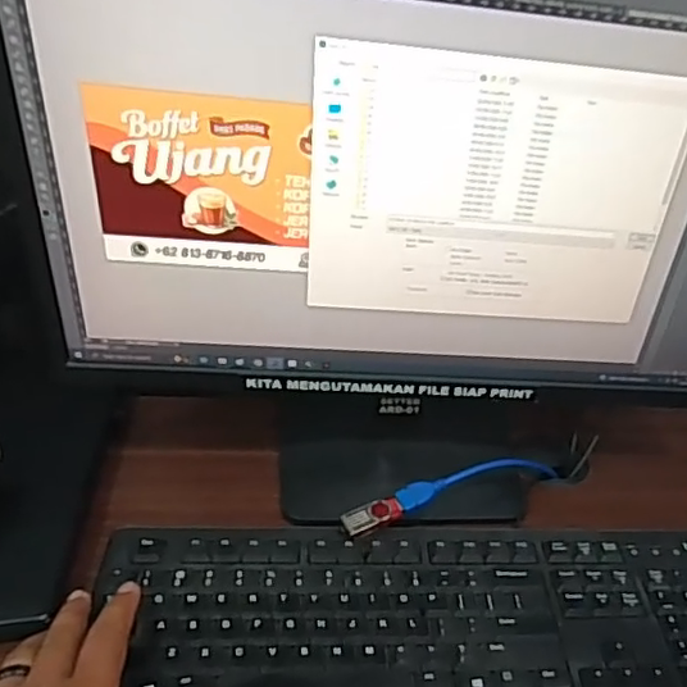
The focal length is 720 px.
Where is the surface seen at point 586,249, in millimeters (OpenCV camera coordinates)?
(167, -59, 483)

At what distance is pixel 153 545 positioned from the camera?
1.552ft

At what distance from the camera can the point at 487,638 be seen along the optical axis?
0.416 metres

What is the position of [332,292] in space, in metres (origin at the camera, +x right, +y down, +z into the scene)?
(-0.004, -0.029, 0.494)

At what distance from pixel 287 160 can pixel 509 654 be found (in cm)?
32.7

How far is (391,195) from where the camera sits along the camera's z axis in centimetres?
46.3

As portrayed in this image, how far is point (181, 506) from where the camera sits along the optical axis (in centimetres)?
53.3

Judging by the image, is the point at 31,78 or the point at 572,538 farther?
the point at 572,538

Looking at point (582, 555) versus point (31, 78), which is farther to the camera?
point (582, 555)

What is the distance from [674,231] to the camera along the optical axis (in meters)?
0.475

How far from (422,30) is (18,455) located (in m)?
0.486

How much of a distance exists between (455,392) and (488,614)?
170 millimetres

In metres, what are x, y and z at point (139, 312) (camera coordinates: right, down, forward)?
(-0.133, -0.015, 0.502)

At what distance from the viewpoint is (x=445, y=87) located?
43.1 cm

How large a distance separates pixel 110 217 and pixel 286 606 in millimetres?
263

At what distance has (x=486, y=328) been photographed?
50.9cm

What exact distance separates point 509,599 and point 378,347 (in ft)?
0.638

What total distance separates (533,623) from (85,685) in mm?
261

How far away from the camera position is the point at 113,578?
44.9 centimetres

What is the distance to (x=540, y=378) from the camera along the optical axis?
53.3cm
